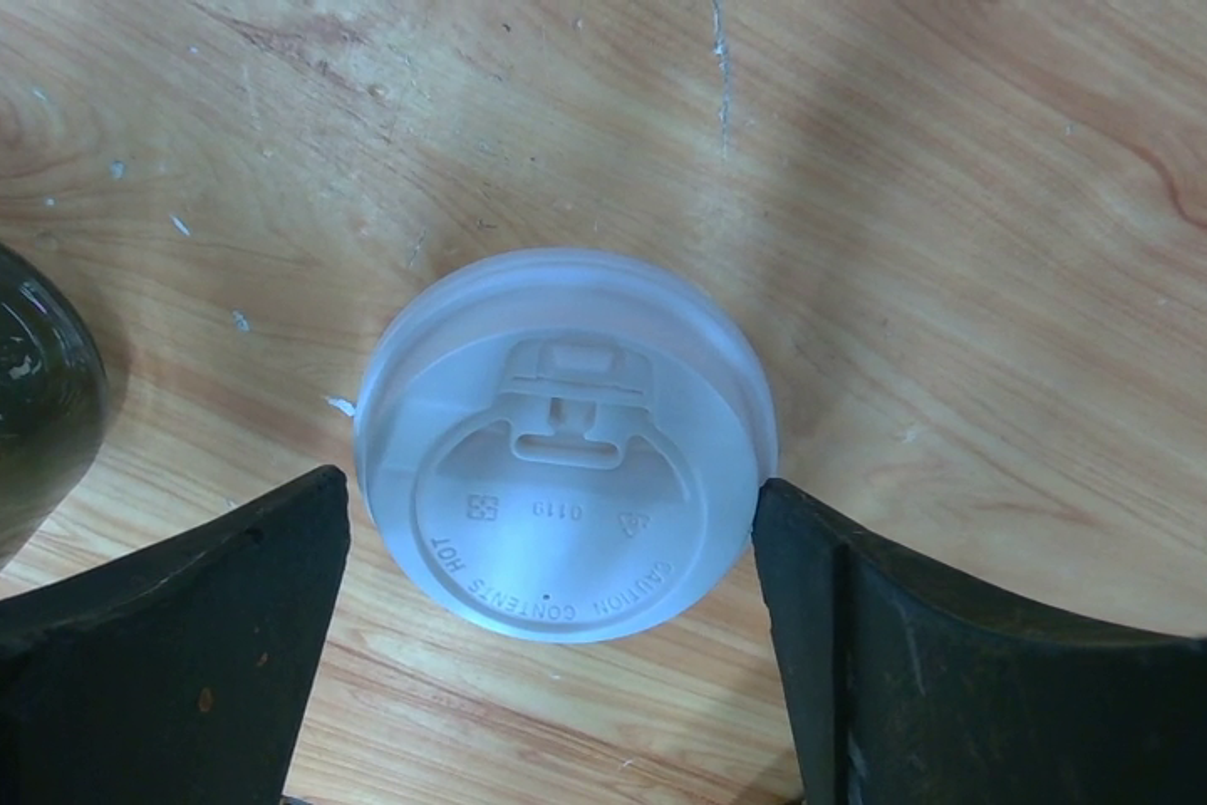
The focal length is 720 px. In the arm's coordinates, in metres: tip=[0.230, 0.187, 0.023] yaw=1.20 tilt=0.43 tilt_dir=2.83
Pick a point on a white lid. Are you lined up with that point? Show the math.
White lid: pixel (567, 423)
Where the gripper would land: (549, 485)
Gap right in the image ~ 0.005 m
Gap up in the image ~ 0.021 m
Image right, in the arm's axes = (cos(yaw), sin(yaw)) = (cos(1.20), sin(1.20)) = (0.362, 0.932)
Image up, in the arm's axes = (-sin(yaw), cos(yaw)) = (-0.932, 0.362)
Move = gap right * image right + gap up * image up = 0.005 * (0.362, 0.932) + 0.021 * (-0.932, 0.362) = (-0.018, 0.012) m
Goal = tip + move = (0.230, 0.187) + (-0.018, 0.012) = (0.212, 0.199) m
Distance to move = sqrt((-0.018)**2 + 0.012**2) = 0.022 m
Lined up (within 0.02 m)? 0.022 >= 0.02, so no
